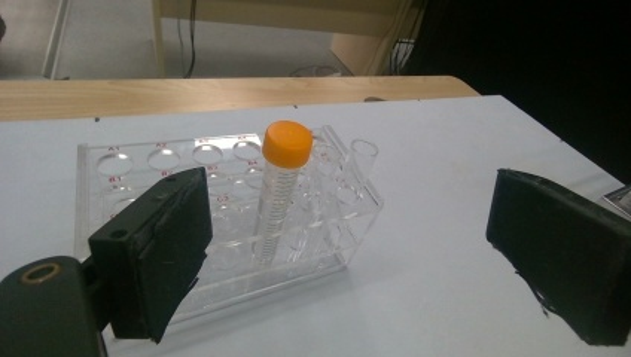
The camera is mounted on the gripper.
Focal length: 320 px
### Need depth of the orange cap located at (x=287, y=143) from the camera.
It's 5.3 inches away.

### the orange cap located at (x=287, y=143), width
0.8 inches

